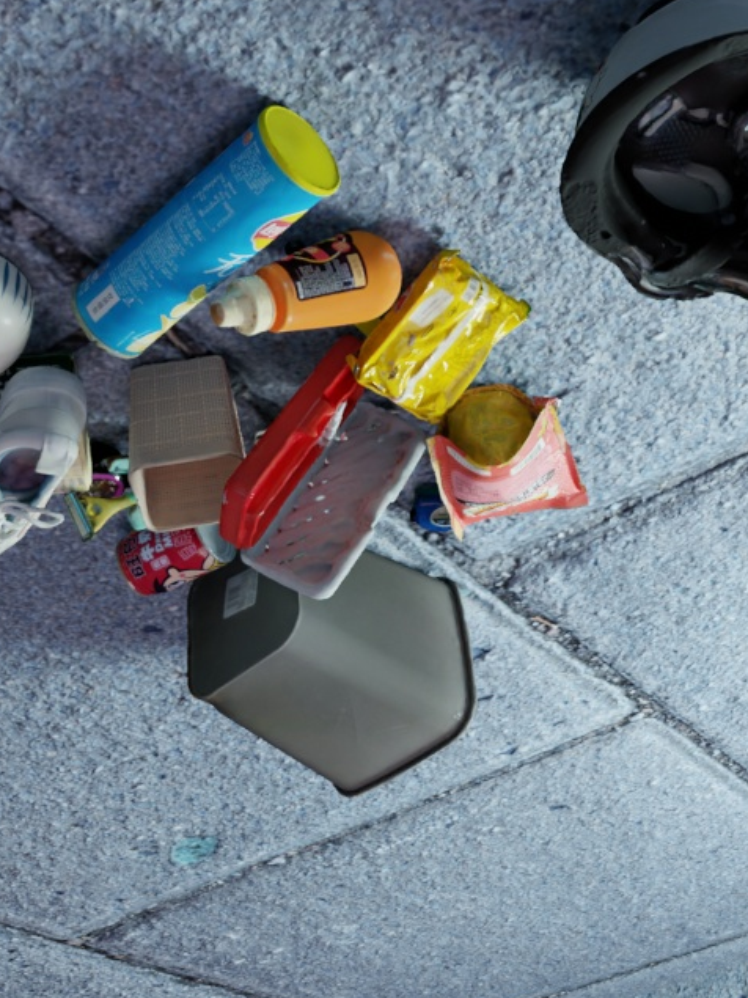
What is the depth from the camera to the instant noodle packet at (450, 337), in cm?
112.4
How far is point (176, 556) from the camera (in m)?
1.283
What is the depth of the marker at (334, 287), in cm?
111.0
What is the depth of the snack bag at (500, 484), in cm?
125.5
